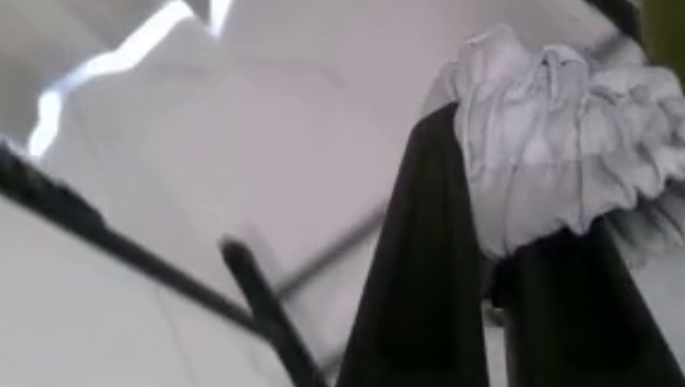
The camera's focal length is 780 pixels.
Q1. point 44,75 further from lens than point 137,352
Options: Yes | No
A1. Yes

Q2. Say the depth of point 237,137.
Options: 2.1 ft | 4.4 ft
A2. 4.4 ft

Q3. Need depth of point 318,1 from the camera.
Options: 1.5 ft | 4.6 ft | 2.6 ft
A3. 4.6 ft

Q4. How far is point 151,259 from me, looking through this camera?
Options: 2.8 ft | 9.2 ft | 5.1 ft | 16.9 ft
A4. 2.8 ft

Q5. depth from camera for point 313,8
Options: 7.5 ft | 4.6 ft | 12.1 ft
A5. 4.6 ft

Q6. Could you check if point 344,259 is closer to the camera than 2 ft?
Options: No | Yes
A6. No

